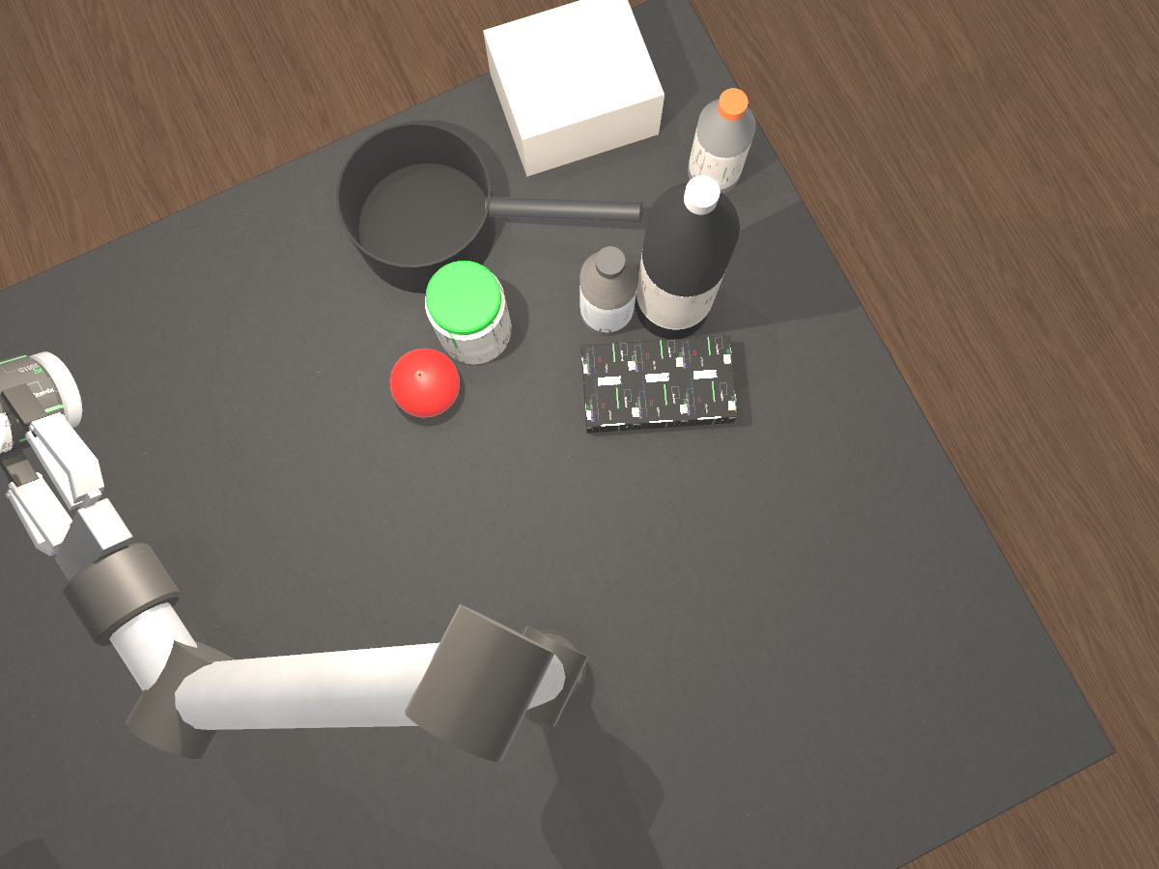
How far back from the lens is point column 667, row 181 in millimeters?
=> 1228
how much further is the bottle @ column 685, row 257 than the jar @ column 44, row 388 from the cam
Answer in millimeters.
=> 146
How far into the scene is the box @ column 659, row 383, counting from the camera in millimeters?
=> 1145
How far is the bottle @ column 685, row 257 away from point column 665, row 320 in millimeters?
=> 176
